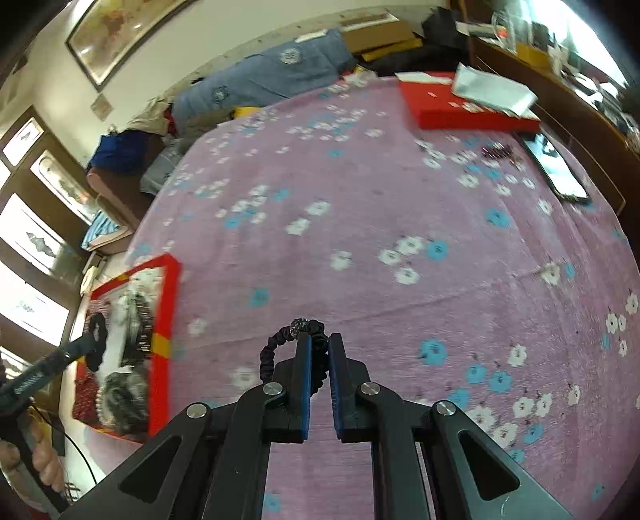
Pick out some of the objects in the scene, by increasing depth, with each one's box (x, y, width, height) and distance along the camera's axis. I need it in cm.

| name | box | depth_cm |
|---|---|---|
| red box | [76, 254, 105, 184] | 20.6 |
| red box | [399, 72, 141, 61] | 28.8 |

